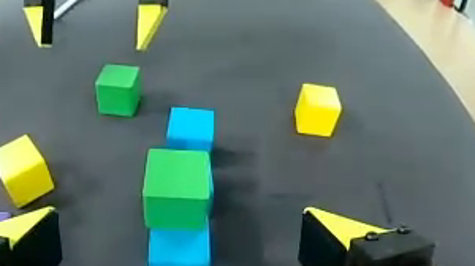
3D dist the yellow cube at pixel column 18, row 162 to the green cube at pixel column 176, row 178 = 10.5 cm
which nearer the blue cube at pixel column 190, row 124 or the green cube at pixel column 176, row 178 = The green cube
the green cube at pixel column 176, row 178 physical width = 3.0 cm
